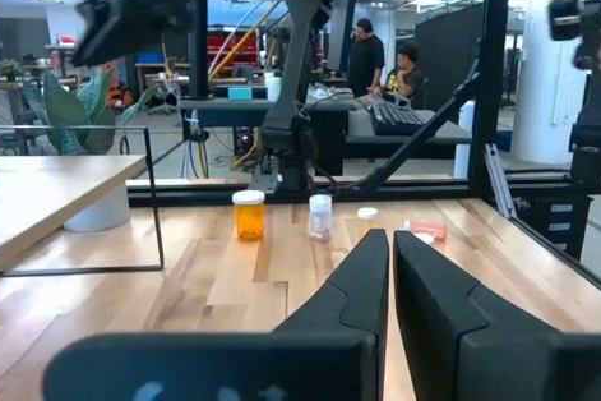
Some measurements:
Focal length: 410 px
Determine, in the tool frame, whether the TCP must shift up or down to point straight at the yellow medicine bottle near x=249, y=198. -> down
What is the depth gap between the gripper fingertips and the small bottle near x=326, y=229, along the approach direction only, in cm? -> about 34.0 centimeters
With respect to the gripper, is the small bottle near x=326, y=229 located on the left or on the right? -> left
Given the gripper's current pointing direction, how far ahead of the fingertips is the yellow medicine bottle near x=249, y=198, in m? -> about 0.349 meters
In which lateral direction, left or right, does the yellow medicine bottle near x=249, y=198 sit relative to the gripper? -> left
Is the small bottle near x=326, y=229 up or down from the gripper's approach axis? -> down
